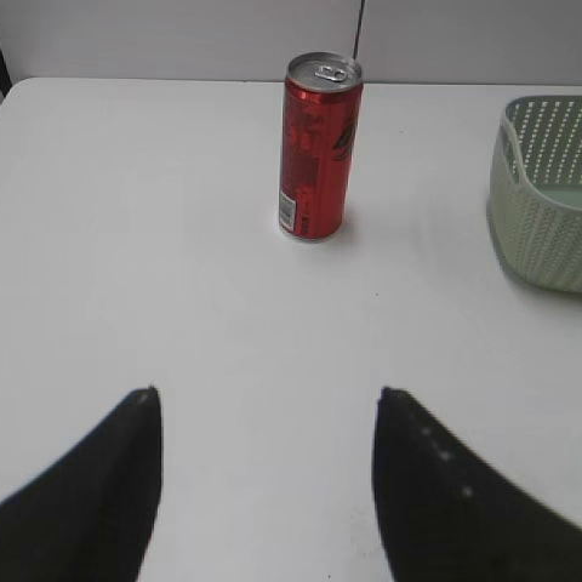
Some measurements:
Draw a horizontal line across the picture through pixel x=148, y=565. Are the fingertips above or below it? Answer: Above.
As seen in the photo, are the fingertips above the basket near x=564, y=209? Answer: No.
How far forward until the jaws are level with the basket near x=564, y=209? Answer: 30.5 centimetres.
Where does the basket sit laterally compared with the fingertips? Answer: Right 20.9 centimetres.
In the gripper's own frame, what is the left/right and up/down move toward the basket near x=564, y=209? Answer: Right 20.9 centimetres / down 3.0 centimetres.
